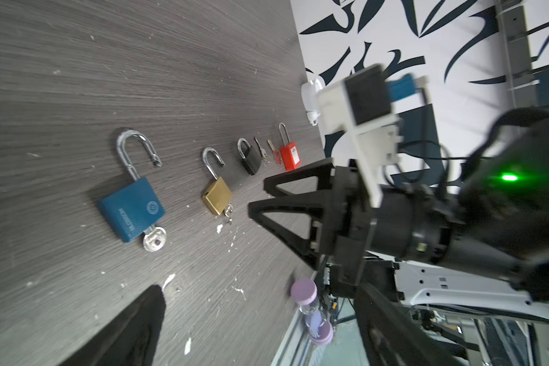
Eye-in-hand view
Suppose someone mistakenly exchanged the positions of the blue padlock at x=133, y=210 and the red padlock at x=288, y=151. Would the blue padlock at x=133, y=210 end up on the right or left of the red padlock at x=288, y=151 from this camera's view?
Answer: right
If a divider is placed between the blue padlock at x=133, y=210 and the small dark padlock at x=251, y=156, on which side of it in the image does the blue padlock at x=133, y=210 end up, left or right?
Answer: left
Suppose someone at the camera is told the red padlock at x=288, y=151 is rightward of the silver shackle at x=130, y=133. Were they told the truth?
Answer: yes
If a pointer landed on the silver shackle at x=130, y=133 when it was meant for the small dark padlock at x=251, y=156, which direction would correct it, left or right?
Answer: right
